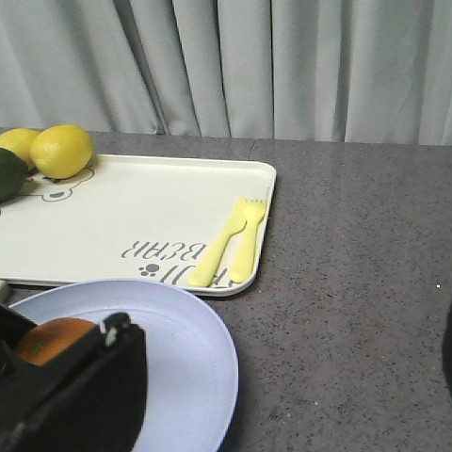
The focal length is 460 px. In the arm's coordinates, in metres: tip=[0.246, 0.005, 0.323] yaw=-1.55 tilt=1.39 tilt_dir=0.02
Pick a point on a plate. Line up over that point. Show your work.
Plate: pixel (191, 352)
Spot straight below the gripper: below the image
Error right in the image ~ -0.082 m
Error up in the image ~ 0.177 m
Image right, in the arm's axes = (cos(yaw), sin(yaw)) = (cos(-1.55), sin(-1.55)) = (0.021, -1.000)
Image up, in the arm's axes = (-sin(yaw), cos(yaw)) = (1.000, 0.021)
Move = error right * image right + error up * image up = -0.082 * (0.021, -1.000) + 0.177 * (1.000, 0.021) = (0.175, 0.086) m
Goal = tip + move = (0.246, 0.005) + (0.175, 0.086) = (0.421, 0.091) m
Distance to move = sqrt(0.175**2 + 0.086**2) = 0.195 m
Lined up already (within 0.02 m)? 0.195 >= 0.02, so no
